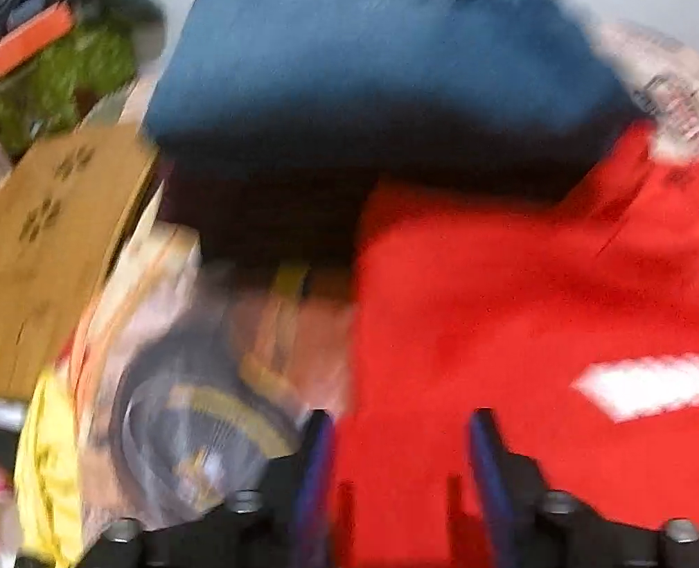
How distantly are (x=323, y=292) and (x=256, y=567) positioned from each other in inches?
8.48

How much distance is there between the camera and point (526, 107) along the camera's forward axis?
153mm

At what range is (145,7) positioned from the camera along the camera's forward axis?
42.92 inches

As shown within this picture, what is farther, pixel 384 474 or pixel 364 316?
pixel 364 316

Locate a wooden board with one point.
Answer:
(35, 257)

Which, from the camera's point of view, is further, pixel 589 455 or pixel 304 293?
pixel 304 293

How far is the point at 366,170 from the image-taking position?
8.14 inches

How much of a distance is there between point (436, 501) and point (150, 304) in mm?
208

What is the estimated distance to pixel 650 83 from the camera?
1.450 ft

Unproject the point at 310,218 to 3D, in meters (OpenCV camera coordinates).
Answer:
(-0.022, -0.036, 0.235)

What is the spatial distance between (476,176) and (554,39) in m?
0.082

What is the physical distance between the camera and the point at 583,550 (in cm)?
5.4

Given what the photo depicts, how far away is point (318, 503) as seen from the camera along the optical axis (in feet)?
0.290

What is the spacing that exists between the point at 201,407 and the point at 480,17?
248 mm

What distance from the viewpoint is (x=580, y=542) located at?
0.056 m

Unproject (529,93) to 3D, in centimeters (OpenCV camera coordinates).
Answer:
(7.1, -8.0, 15.2)

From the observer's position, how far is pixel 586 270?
19.7 centimetres

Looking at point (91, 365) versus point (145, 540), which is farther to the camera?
point (91, 365)
